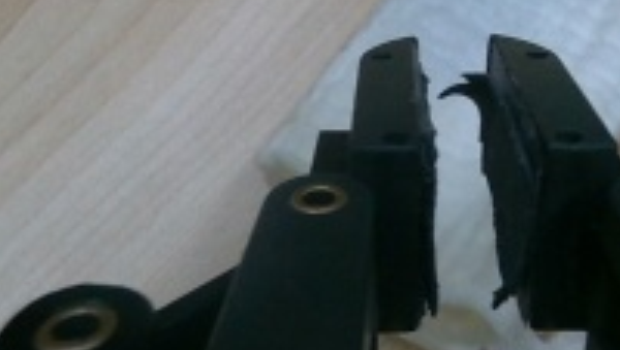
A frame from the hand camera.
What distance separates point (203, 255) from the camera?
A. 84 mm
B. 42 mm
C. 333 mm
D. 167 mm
D
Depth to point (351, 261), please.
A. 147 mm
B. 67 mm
B
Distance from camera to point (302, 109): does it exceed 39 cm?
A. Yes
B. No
B
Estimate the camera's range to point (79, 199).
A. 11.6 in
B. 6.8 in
B
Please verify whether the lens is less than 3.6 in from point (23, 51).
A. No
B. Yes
A
